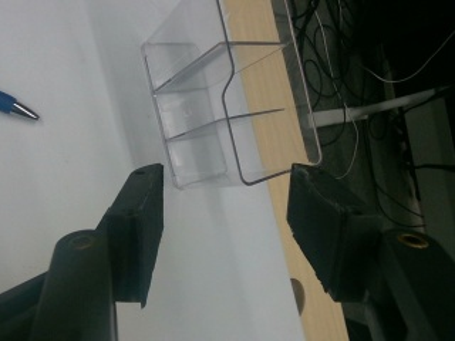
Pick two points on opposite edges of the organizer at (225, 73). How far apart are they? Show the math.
True size ≈ 11.7 cm
Opposite edges: (155, 106), (302, 73)
Size in pixels = √((302 − 155)² + (106 − 73)²) = 151 px
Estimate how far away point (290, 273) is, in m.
0.344
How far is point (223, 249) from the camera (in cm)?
27.7
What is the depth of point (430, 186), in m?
1.245
